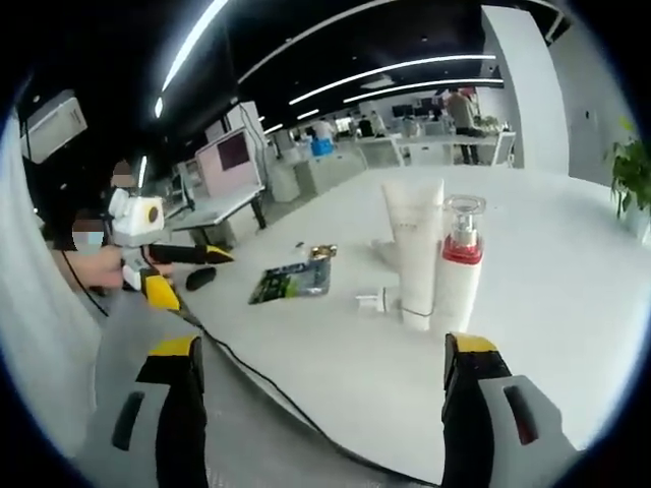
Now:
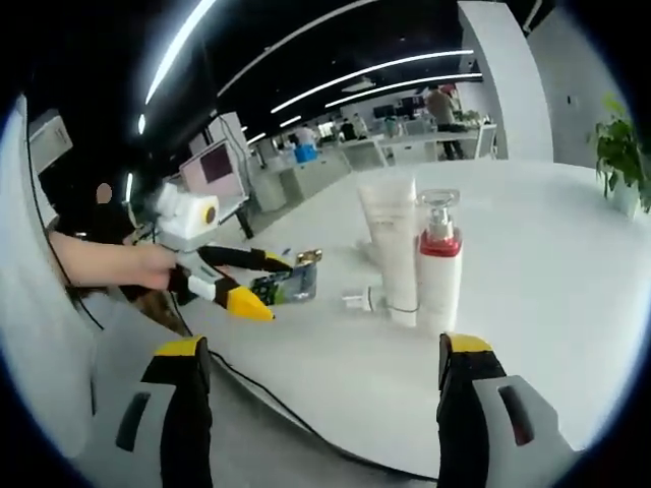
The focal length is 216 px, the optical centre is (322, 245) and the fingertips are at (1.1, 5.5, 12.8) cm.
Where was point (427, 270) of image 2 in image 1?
[447, 276]
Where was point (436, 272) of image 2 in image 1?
[456, 278]
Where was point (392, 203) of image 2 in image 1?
[417, 207]
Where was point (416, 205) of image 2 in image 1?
[442, 210]
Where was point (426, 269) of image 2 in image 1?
[446, 275]
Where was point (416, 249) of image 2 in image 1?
[438, 254]
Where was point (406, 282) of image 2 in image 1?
[424, 285]
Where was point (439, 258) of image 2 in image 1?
[460, 265]
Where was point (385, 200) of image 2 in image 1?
[411, 203]
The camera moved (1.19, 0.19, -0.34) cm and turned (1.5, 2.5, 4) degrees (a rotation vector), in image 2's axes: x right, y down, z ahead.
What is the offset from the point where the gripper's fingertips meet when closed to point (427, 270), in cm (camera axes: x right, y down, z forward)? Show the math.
In image 1: (447, 276)
Lens distortion: too large to triangulate
Depth by eye ≈ 18.2 cm
Right of the camera ≈ 9.7 cm
Down from the camera ≈ 2.4 cm
Offset = (right, down, depth) - fingertips = (9.7, 2.4, 18.2) - (1.1, 5.5, 12.8) = (8.6, -3.1, 5.4) cm
Between the fingers? no
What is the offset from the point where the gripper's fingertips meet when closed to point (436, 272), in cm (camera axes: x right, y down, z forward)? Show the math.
In image 1: (456, 278)
Lens distortion: too large to triangulate
Depth by eye ≈ 17.4 cm
Right of the camera ≈ 10.3 cm
Down from the camera ≈ 2.5 cm
Offset = (right, down, depth) - fingertips = (10.3, 2.5, 17.4) - (1.1, 5.5, 12.8) = (9.2, -3.0, 4.6) cm
Between the fingers? no
